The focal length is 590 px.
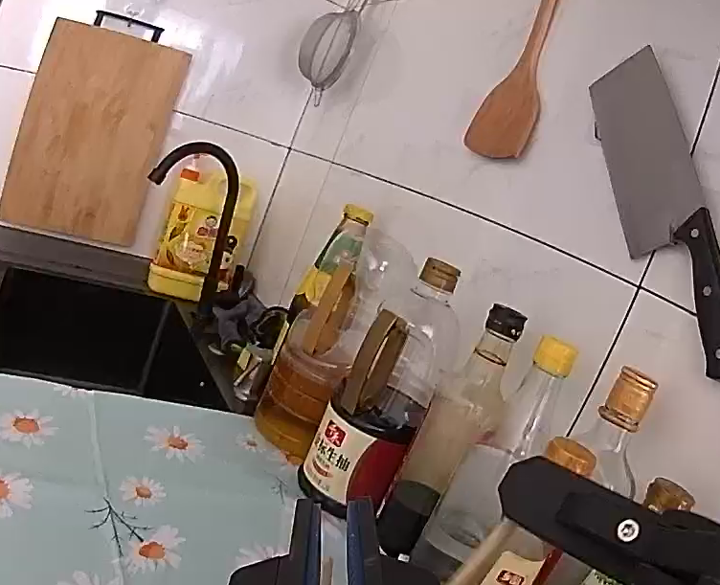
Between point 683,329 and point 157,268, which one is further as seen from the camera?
point 157,268

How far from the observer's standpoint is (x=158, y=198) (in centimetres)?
100.3

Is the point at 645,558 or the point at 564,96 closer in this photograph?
the point at 645,558

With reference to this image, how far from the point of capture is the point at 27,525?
35.3cm

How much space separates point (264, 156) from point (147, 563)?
838 mm

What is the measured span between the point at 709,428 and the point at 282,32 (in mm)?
947

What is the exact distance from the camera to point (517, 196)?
57.1cm

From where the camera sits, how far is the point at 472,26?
0.698m

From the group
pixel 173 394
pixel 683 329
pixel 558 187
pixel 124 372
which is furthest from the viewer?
pixel 124 372

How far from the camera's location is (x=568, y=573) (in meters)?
0.366

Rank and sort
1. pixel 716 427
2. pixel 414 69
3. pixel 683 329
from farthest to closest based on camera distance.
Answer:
pixel 414 69, pixel 683 329, pixel 716 427

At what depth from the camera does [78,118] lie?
0.884 metres

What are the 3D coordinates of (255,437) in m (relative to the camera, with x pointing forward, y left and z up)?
(0.638, 0.117, -0.160)

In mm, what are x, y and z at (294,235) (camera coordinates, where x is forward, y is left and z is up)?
(988, 109, 97)

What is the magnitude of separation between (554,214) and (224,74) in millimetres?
702

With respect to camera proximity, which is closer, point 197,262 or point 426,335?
point 426,335

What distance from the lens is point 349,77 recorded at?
3.138ft

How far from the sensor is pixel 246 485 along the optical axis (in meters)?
0.528

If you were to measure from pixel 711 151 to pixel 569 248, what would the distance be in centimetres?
15.8

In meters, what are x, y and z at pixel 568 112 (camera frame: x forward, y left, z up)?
(0.536, -0.202, 0.179)

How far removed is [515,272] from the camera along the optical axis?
55.2 cm

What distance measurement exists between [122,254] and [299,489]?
0.631 metres

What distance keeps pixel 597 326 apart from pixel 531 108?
24.2 cm
